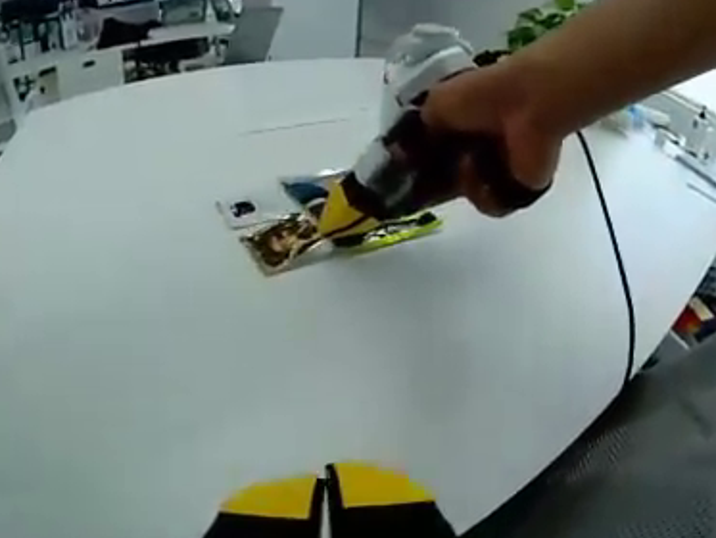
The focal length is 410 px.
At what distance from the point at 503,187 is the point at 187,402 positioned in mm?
248

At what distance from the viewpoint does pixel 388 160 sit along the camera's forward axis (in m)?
0.276

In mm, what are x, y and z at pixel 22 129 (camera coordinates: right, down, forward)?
(-742, -323, 634)

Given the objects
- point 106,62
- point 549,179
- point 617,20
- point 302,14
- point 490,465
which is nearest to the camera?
point 617,20

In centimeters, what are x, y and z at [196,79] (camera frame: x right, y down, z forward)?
(-40.0, -48.6, 89.2)

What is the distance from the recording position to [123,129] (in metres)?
0.587

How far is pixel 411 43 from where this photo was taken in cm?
28.2

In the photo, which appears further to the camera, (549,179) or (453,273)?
(453,273)

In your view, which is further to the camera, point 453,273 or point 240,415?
point 453,273

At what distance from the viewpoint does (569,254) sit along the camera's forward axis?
400mm

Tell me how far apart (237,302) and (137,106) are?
649mm

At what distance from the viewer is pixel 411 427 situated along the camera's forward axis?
0.756 feet

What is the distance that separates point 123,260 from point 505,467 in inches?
13.56

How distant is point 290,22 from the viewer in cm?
250.8

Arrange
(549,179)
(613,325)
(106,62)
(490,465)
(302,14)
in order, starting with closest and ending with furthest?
(490,465) → (549,179) → (613,325) → (106,62) → (302,14)

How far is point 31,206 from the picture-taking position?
38.4cm

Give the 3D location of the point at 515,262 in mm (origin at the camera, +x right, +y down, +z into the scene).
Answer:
(154, -7, 376)

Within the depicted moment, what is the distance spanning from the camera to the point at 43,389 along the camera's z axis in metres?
0.208

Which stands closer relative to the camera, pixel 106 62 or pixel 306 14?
pixel 106 62

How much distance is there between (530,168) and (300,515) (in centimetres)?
22.5

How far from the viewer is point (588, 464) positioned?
0.213 m

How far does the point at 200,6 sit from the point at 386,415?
14.199ft

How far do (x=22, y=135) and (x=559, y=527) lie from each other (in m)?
1.026
